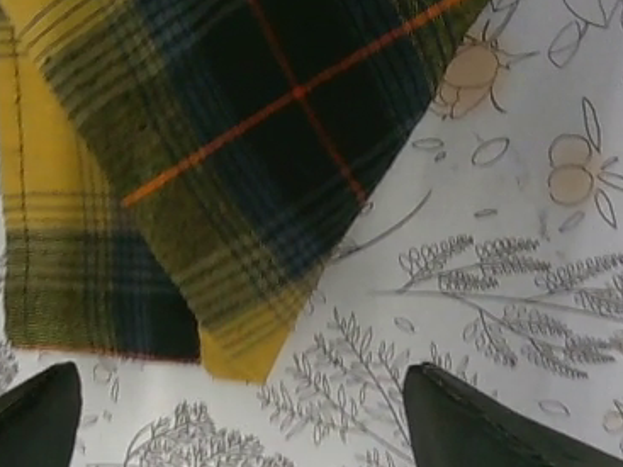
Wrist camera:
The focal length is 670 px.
(1) Is the gap between the fingertips and the plaid fabric @ (223, 53) smaller than 0.2 meters? True or false?
Solution: true
